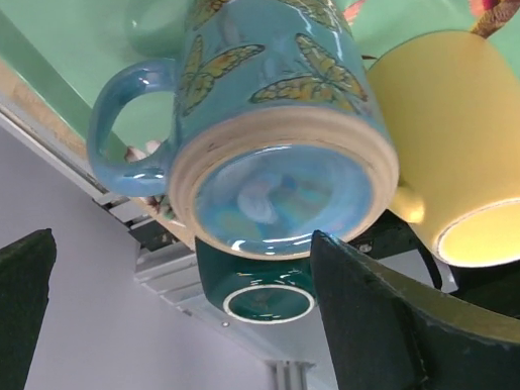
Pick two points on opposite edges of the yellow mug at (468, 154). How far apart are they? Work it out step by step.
Real size ~ 12.0 cm
Edges: (435, 33), (498, 264)
Size in pixels = sqrt((498 - 435)**2 + (264 - 33)**2) = 239 px
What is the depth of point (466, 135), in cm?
18.7
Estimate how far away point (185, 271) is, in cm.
42.1
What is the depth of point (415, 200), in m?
0.20
